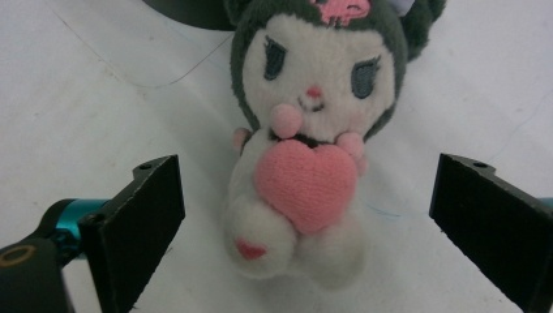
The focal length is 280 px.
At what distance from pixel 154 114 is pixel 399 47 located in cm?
11.2

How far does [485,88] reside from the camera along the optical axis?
13.0cm

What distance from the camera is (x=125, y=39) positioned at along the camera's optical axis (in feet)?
0.483

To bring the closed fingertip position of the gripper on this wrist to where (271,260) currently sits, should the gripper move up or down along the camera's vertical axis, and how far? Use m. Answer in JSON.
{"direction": "down", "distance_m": 0.022}

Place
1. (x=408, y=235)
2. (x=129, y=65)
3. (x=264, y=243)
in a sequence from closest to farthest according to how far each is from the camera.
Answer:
1. (x=264, y=243)
2. (x=408, y=235)
3. (x=129, y=65)

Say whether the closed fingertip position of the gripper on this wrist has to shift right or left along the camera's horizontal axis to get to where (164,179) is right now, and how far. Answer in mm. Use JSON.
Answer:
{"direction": "left", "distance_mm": 41}

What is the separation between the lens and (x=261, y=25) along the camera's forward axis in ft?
0.282

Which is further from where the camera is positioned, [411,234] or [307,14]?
[411,234]

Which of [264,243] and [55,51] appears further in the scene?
[55,51]

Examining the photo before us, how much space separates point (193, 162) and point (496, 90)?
144 mm

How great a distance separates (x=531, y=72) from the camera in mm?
130

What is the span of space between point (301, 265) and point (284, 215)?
0.056 ft

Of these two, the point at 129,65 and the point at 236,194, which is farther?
the point at 129,65

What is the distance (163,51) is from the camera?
145 millimetres

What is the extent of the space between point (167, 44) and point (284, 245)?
0.121 metres

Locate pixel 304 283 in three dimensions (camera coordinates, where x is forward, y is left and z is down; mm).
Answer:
(122, -12, 55)

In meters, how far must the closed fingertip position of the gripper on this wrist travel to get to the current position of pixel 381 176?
0.041

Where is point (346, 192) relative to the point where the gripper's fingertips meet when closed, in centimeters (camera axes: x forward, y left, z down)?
(-3.3, -1.1, 0.4)

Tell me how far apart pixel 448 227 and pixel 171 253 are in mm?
111

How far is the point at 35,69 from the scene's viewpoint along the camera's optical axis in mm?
148

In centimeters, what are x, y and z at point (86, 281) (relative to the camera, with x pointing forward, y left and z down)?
(11.2, 7.6, 5.0)

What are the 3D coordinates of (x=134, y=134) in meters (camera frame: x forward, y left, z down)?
(0.139, 0.069, -0.010)

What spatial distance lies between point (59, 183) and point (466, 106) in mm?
197

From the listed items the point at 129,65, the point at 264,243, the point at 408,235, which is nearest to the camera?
the point at 264,243

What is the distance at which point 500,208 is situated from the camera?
71 mm

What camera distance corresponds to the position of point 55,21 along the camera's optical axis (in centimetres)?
15.2

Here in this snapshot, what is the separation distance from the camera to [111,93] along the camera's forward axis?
143mm
